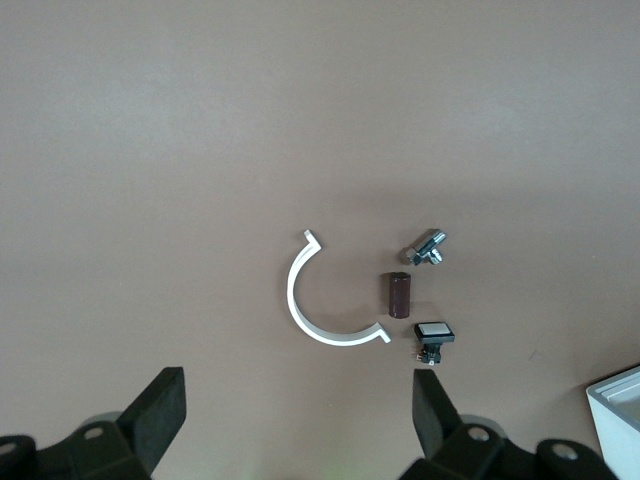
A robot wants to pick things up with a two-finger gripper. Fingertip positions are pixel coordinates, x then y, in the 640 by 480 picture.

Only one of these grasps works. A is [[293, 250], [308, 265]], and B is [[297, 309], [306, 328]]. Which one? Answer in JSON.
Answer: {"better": "A", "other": "too_narrow"}

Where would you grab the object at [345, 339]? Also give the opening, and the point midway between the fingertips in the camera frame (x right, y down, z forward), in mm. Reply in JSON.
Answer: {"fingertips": [[293, 325], [311, 312]], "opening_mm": 32, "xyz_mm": [-30, 108, 558]}

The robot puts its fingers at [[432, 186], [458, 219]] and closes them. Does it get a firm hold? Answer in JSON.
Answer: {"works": false, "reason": "misses"}

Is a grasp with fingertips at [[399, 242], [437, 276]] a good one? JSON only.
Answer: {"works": true}

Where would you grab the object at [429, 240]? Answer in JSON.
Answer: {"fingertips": [[415, 236], [441, 263]]}

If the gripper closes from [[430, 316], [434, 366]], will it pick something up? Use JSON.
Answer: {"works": true}

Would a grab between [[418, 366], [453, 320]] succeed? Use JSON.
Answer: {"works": true}

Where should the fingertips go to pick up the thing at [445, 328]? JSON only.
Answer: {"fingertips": [[405, 344], [460, 335]]}

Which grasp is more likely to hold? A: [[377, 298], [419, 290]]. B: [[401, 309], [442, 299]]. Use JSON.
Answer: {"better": "A", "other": "finger_hits_object"}

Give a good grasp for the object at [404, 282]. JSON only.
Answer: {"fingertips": [[381, 294], [414, 293]]}

